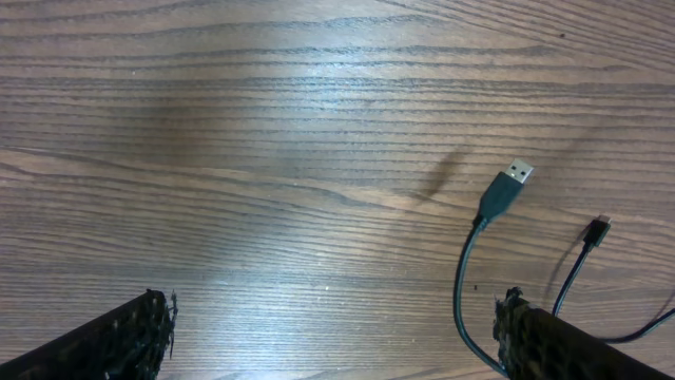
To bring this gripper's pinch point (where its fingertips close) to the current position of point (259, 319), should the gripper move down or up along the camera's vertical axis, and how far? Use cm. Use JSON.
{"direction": "down", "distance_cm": 6.5}

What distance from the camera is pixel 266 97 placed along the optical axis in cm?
21.8

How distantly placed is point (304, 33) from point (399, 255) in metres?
0.175

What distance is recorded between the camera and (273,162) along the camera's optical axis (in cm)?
23.0

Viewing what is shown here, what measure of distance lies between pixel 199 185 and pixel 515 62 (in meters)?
0.237

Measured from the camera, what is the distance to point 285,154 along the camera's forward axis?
23.1 centimetres

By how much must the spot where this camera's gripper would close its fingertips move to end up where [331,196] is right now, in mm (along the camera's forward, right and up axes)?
(151, -5, 29)

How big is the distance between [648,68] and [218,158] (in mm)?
336

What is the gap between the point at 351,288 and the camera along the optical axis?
0.888 ft

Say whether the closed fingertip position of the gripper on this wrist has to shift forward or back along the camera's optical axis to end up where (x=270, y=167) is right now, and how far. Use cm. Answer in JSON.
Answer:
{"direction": "forward", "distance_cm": 13.6}

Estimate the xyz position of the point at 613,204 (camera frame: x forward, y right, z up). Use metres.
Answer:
(0.302, 0.244, -0.012)

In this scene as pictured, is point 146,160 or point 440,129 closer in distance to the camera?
point 146,160

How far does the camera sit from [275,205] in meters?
0.239

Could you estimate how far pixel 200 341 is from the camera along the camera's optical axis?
25.7 centimetres

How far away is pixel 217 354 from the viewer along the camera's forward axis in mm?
263

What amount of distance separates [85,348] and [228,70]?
0.585 feet

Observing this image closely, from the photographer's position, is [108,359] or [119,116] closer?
[108,359]

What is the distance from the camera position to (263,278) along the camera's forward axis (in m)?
0.253

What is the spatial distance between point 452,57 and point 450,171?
81 mm

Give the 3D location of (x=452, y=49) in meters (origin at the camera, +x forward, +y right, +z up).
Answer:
(0.234, 0.078, 0.097)

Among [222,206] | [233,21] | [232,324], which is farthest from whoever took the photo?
[232,324]

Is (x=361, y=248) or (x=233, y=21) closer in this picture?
(x=233, y=21)

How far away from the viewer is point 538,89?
0.256m

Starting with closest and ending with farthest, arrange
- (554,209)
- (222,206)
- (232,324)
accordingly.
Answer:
(222,206)
(232,324)
(554,209)

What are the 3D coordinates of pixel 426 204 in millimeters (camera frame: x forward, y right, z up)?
(263, 67, -10)

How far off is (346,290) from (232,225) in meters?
0.102

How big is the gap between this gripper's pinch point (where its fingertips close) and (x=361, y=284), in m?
0.182
